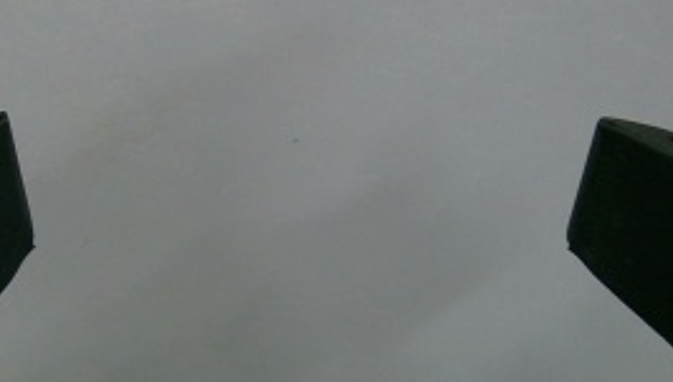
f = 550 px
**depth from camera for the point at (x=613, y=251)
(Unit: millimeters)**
around 88 mm

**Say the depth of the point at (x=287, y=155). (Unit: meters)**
around 0.175 m

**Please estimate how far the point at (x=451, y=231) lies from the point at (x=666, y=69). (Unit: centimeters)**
around 10.6 cm

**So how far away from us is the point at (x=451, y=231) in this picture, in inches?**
around 6.7 in

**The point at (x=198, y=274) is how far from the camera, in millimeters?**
around 155 mm

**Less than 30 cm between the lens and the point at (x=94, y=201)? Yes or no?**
yes

